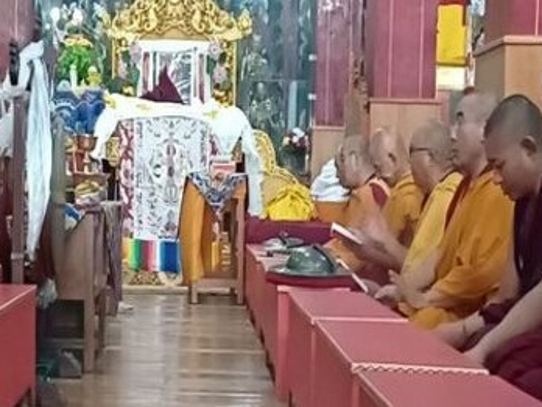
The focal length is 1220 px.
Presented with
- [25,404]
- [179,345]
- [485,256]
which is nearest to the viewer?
[485,256]

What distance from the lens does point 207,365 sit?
6289mm

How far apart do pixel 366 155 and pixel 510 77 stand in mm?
2005

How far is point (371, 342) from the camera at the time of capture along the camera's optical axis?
10.3ft

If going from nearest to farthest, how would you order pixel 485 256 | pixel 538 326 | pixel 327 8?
pixel 538 326 → pixel 485 256 → pixel 327 8

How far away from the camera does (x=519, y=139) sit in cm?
377

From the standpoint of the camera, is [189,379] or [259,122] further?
[259,122]

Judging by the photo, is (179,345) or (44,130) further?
(179,345)

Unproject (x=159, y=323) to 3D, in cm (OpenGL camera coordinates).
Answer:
(-73, -79, -799)

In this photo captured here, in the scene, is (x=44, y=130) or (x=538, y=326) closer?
(x=538, y=326)

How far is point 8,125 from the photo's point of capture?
570 cm

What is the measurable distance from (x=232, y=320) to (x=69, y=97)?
91.7 inches

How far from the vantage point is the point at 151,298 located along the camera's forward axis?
967 centimetres

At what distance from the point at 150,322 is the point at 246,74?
283 inches

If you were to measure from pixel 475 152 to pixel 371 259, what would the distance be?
1218mm

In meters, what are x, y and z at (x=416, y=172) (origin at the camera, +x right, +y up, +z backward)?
(0.66, 0.14, -5.58)

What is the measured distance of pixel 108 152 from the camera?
1107cm

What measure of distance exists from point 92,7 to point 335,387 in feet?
40.8

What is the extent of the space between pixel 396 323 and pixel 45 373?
7.62 ft

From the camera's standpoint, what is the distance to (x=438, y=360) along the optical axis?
9.14ft

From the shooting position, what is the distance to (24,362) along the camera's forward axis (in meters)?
4.66

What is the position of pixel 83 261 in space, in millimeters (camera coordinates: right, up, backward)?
(-906, -278, -5867)

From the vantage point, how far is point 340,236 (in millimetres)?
5528
